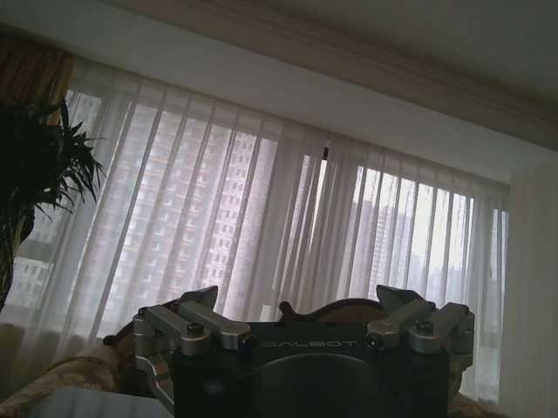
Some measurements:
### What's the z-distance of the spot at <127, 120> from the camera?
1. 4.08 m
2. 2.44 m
2

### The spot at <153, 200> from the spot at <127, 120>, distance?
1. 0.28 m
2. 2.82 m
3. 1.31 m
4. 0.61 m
4

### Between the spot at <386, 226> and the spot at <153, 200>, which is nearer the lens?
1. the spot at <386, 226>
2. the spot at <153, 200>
2

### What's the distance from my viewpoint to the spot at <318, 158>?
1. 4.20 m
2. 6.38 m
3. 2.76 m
3

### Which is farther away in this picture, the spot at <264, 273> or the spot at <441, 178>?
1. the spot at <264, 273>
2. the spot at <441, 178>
2

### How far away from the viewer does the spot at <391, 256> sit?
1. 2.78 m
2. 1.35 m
1

